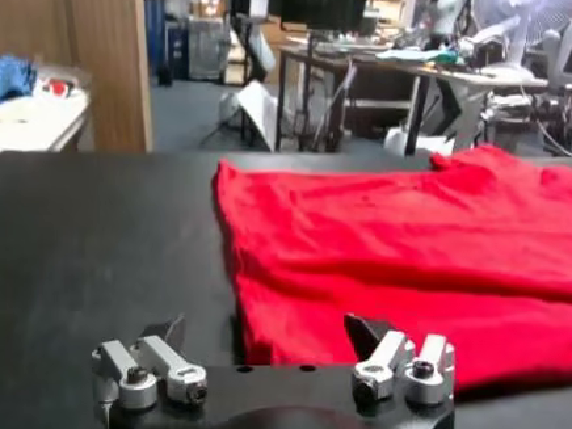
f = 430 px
Input: how far past pixel <522, 9> is pixel <566, 67>, depth-wise
Output: 34.1 centimetres.
Input: how far past pixel <252, 265> is pixel <302, 167>, depth-wise
Output: 23.6 centimetres.
Input: how far past pixel <227, 224> is pixel <17, 114>, depth-wise
Output: 25.9 centimetres.
Input: Distance of pixel <256, 281> from the lens?
Output: 30.8 centimetres.
Input: Determine the distance from pixel <522, 9> to pixel <302, 167>.
Output: 139.2 centimetres.
Input: What distance separates pixel <227, 224> from pixel <256, 281>?
Output: 9.7 centimetres.
